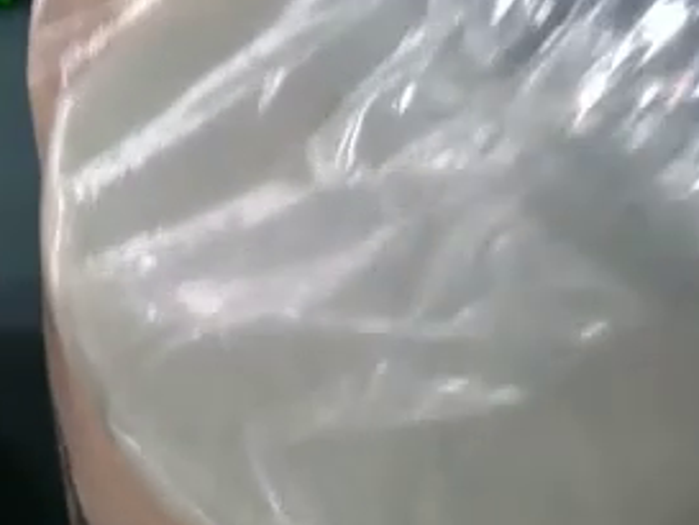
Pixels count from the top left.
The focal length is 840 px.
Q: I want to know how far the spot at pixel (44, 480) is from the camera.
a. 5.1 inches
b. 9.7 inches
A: b
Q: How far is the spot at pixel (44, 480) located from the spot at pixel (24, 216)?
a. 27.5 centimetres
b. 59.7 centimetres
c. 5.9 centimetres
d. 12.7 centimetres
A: d
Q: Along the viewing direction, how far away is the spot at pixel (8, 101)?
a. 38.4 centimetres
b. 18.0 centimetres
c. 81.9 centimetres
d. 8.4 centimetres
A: a
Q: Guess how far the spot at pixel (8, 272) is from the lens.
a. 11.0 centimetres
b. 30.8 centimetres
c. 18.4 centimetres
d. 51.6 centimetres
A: b
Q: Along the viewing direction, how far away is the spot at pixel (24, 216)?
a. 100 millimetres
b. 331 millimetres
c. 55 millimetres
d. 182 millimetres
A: b
